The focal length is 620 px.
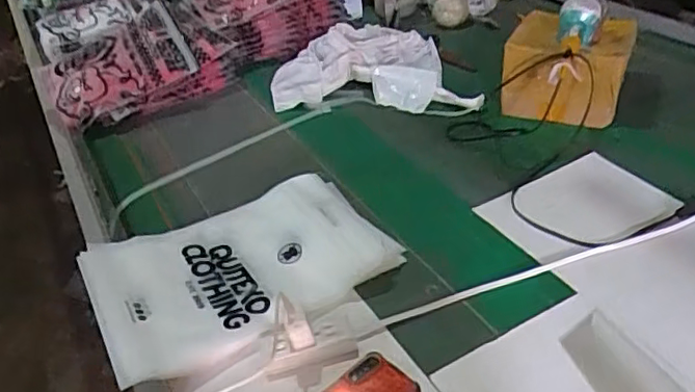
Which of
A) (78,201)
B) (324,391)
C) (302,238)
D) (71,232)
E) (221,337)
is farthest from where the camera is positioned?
(71,232)

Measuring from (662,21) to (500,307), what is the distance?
2.997ft

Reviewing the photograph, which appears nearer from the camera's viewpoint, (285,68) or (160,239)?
(160,239)

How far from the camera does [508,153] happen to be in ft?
3.378

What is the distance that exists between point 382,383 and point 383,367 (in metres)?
0.023

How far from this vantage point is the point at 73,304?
6.754 ft

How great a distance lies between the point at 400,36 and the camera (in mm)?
1443

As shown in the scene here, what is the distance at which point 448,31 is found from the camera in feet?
5.112

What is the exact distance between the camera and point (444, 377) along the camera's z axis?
27.97 inches

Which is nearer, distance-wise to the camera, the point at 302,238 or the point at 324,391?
the point at 324,391

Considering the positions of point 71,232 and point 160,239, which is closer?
point 160,239

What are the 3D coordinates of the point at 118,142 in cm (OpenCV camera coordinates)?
(-43.9, -10.2, 122.5)

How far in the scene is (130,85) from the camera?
1.255m

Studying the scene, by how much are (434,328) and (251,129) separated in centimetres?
62.3

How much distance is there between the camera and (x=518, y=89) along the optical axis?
1128 mm

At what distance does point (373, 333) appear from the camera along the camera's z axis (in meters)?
0.763

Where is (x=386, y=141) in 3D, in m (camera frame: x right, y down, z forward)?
(0.079, -0.107, 1.233)

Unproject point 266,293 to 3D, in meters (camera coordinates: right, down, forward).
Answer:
(-0.106, 0.129, 0.824)

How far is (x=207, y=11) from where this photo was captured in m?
1.428

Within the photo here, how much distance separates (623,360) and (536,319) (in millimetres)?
469

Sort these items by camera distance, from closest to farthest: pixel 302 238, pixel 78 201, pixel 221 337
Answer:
pixel 221 337 < pixel 302 238 < pixel 78 201

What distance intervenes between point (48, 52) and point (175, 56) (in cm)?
29.9

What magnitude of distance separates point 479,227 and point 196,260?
0.421 meters
